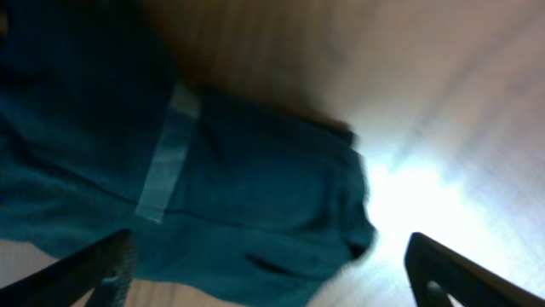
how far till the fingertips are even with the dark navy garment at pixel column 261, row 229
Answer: 1.2 in or so.
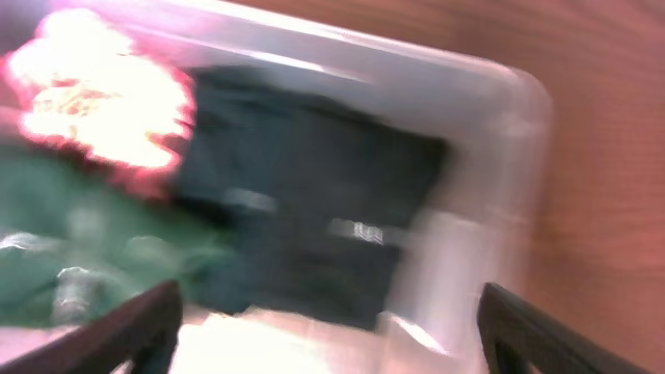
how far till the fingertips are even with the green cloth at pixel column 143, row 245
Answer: 5.8 in or so.
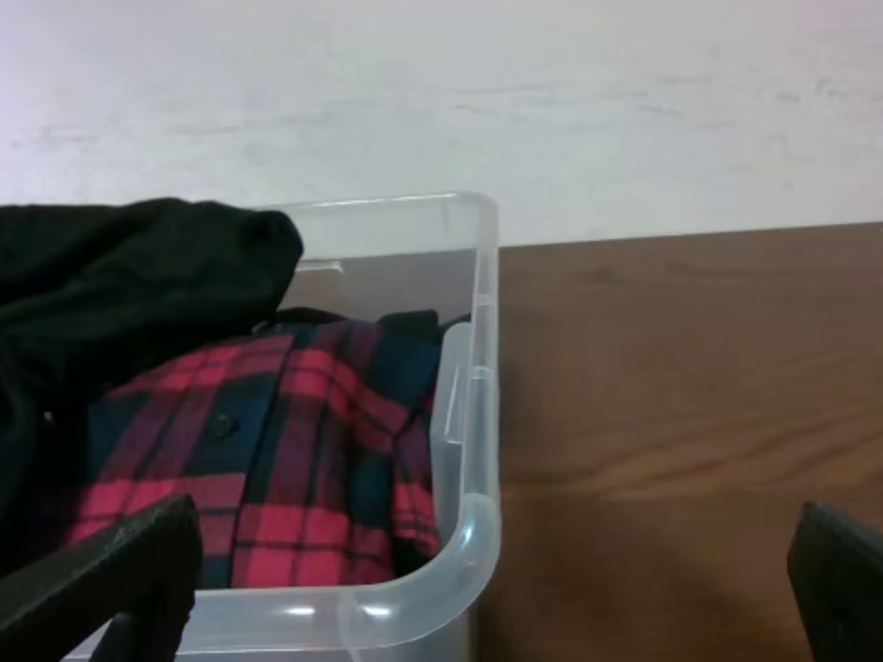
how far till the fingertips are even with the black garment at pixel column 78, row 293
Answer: 7.1 in or so.
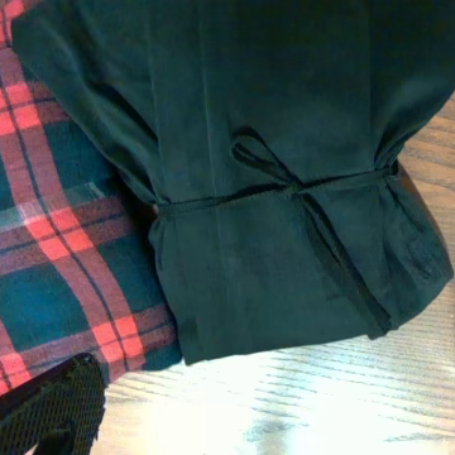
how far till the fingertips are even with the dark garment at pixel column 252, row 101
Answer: 7.2 in or so.
